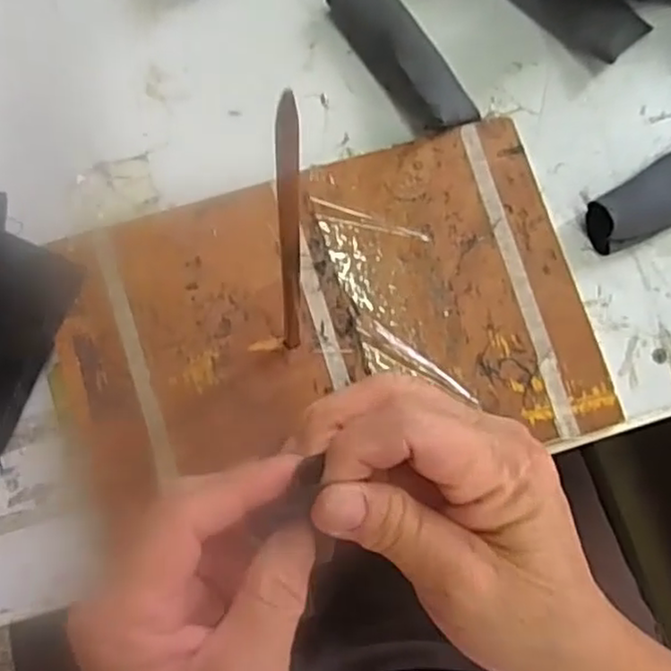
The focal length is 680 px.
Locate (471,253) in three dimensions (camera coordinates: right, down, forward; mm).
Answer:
(71, -44, 374)

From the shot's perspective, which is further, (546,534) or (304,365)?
(304,365)

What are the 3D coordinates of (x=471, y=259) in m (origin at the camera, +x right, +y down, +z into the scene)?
(0.071, -0.041, 0.374)

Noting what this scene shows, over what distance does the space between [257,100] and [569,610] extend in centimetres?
30.4

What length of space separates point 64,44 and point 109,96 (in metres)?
0.044

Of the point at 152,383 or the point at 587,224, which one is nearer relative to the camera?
the point at 152,383

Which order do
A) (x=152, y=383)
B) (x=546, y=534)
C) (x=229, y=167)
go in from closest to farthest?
(x=546, y=534) → (x=152, y=383) → (x=229, y=167)

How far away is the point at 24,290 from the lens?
0.348 meters

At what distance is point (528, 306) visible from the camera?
1.214ft

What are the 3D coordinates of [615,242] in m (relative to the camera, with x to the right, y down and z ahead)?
(0.148, -0.050, 0.383)

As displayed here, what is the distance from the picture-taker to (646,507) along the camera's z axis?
955mm

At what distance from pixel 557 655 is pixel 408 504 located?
0.203ft

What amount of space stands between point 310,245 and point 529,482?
0.654ft

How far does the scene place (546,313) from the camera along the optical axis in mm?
372

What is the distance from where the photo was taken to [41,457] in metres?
0.347

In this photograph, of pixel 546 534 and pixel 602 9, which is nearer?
pixel 546 534

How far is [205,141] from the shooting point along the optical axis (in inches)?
15.12

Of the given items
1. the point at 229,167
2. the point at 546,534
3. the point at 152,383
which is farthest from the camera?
the point at 229,167

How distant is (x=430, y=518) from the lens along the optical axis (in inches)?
8.29

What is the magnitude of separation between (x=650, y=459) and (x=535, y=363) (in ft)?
2.164

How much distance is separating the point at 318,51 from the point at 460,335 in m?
0.185

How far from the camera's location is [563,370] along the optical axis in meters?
0.367

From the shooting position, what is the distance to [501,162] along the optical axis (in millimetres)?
384
